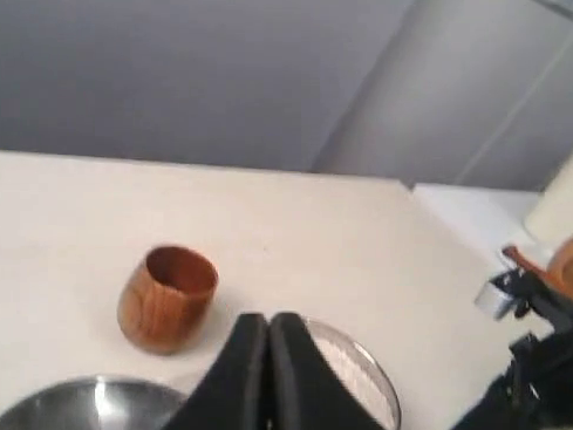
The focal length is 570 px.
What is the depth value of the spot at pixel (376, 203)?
99.1 cm
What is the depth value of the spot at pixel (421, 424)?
57.6 cm
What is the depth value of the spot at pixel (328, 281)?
71.4 cm
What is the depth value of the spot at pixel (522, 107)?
171.2 cm
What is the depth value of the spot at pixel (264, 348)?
9.9 cm
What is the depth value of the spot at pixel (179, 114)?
99.6 cm
